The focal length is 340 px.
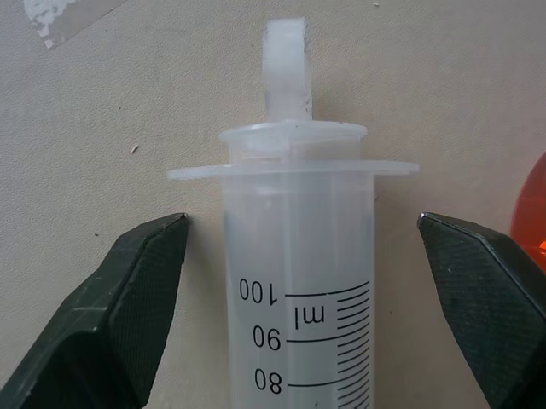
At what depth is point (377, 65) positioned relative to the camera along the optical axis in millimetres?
105

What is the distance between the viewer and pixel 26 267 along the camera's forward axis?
0.10 m

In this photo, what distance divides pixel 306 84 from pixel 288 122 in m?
0.02

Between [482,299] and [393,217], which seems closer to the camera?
[482,299]

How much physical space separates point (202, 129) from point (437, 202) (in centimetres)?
7.6

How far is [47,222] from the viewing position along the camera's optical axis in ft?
0.34

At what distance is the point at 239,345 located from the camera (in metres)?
0.08

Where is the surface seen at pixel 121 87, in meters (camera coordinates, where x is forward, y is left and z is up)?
(0.105, 0.048, 0.037)

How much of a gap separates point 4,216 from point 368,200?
0.11 meters

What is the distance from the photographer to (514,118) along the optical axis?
10.6 cm

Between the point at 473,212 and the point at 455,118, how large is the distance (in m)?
0.03

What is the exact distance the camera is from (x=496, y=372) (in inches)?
2.58

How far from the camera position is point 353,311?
0.08 m

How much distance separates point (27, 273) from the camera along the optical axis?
0.10 meters

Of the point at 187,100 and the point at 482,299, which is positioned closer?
the point at 482,299

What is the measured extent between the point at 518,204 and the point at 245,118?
8.9 cm

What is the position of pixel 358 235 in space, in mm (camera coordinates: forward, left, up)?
(81, -20, -7)

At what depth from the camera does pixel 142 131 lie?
0.342 ft

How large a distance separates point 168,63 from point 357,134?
63mm

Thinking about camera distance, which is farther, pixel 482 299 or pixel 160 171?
pixel 160 171

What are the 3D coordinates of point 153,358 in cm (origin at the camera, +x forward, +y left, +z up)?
(7.2, 2.6, -3.3)
